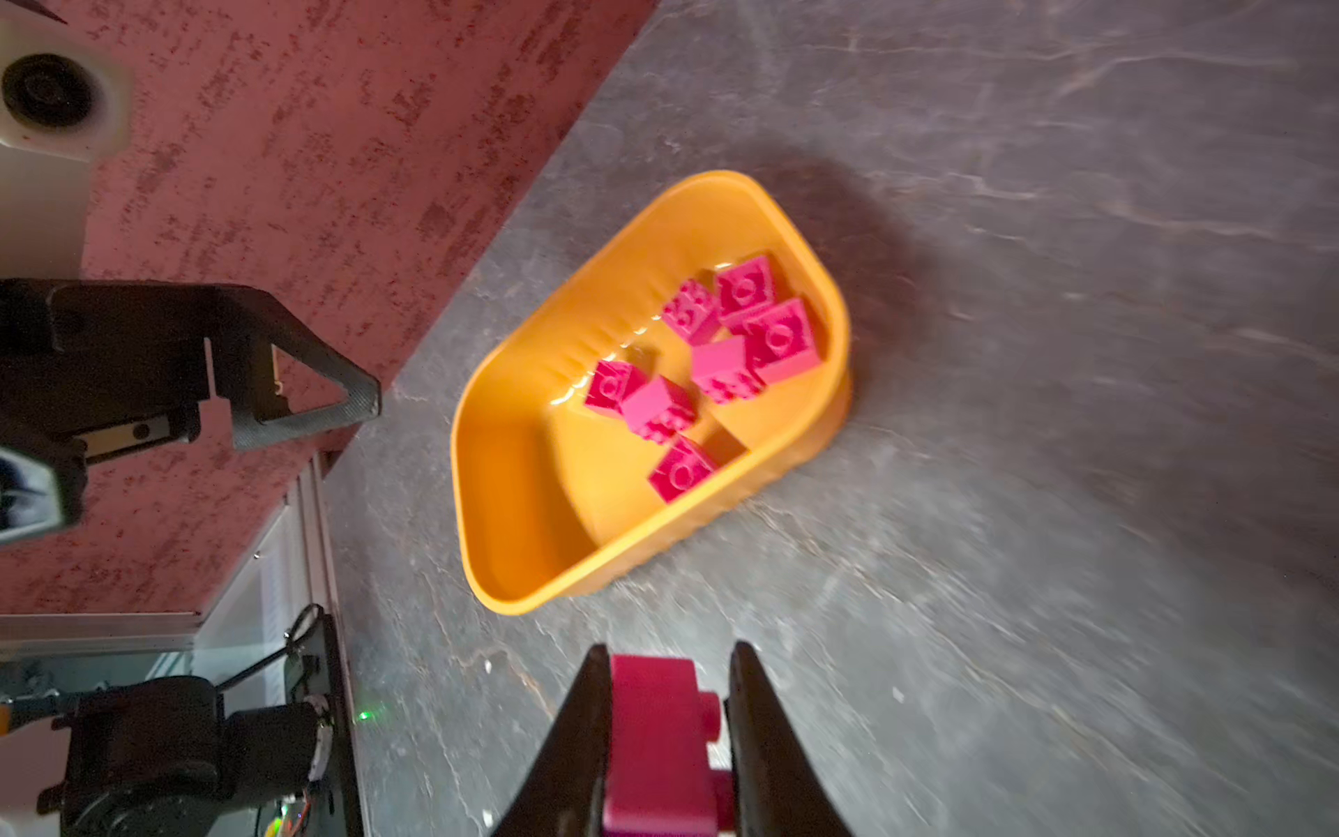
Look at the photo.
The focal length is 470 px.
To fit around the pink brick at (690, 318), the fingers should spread 0.03 metres.
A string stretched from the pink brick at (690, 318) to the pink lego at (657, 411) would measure 0.06 metres.
